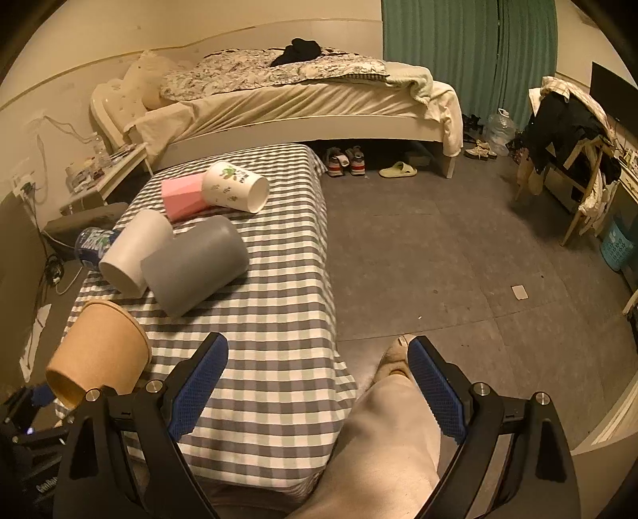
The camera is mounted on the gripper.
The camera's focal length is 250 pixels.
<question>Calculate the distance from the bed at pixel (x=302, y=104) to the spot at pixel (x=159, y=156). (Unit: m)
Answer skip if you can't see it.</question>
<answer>0.865 meters</answer>
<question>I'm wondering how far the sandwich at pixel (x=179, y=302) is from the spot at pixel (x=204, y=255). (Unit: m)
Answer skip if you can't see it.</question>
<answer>skip</answer>
